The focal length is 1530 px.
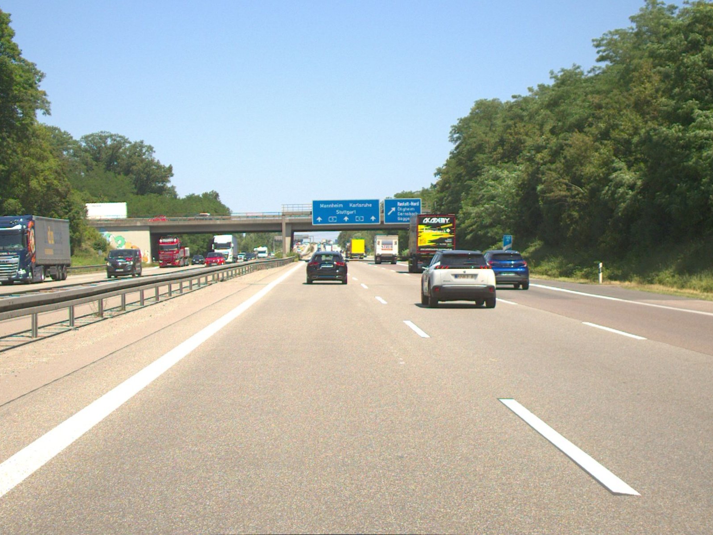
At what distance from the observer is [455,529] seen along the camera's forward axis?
8.35 metres

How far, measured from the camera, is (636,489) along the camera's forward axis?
32.3 ft

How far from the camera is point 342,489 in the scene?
976cm

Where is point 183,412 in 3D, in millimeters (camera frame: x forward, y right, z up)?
(14211, -1611, -1337)

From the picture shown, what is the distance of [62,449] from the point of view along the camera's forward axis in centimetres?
1152

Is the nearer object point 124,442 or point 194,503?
point 194,503

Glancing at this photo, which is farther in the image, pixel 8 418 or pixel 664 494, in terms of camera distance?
pixel 8 418

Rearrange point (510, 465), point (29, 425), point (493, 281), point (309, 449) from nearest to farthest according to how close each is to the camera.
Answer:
point (510, 465), point (309, 449), point (29, 425), point (493, 281)

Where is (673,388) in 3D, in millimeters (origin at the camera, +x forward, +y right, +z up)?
(17135, 3543, -1341)

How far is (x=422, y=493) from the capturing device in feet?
31.4

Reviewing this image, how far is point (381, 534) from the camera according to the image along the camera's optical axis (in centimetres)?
815

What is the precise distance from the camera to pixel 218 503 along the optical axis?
918cm

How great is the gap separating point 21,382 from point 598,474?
845 centimetres

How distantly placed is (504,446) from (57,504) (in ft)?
13.5

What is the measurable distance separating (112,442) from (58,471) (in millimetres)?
1567

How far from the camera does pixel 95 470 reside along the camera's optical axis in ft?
34.1

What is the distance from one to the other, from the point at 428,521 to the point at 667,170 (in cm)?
7036

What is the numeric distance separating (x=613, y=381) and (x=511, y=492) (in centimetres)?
844

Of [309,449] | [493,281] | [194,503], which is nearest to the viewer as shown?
[194,503]

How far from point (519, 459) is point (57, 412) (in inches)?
191

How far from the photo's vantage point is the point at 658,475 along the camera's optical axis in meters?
10.6

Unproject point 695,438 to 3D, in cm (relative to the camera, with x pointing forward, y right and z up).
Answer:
(1265, 280, -139)

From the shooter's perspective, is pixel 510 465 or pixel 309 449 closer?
pixel 510 465
